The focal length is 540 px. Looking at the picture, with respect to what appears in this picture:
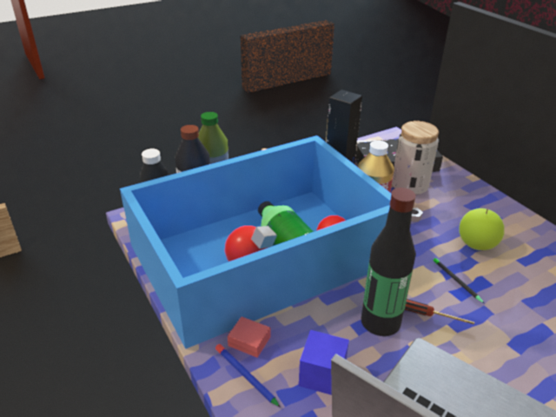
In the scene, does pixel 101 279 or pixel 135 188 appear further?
pixel 101 279

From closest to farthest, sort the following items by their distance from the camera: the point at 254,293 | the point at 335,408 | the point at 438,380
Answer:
1. the point at 335,408
2. the point at 438,380
3. the point at 254,293

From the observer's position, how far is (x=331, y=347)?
0.70 m

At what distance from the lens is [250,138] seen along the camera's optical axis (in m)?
2.92

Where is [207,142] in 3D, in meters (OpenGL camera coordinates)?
(-0.129, 0.121, -0.972)

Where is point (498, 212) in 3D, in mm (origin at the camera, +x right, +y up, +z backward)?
(424, -8, -1030)

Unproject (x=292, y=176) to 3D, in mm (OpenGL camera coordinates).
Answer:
(28, 61, -1027)

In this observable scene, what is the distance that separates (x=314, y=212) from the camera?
102.0cm

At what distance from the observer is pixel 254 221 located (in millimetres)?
996

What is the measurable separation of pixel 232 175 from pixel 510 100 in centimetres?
63.9

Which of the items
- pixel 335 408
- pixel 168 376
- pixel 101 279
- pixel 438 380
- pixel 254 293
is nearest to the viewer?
pixel 335 408

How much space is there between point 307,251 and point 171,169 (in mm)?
1972

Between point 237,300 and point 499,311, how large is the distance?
0.40m

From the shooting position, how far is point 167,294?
76.2 centimetres

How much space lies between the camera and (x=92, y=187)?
2519mm

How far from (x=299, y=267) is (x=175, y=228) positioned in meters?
0.27

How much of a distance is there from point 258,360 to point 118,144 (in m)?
2.32

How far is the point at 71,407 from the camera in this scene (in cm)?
158.2

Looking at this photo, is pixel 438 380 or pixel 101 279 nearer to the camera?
pixel 438 380

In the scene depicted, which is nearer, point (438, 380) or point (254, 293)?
point (438, 380)

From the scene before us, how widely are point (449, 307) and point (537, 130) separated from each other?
0.51 meters

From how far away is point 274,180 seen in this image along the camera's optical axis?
1010mm

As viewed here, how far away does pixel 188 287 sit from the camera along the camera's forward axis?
69.8 cm
